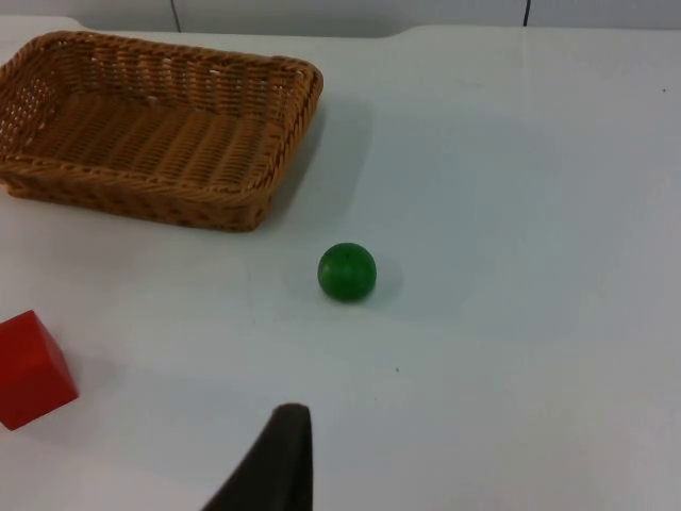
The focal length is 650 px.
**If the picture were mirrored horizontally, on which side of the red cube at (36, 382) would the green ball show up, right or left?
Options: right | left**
left

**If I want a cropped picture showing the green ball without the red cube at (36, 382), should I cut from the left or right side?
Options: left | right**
left

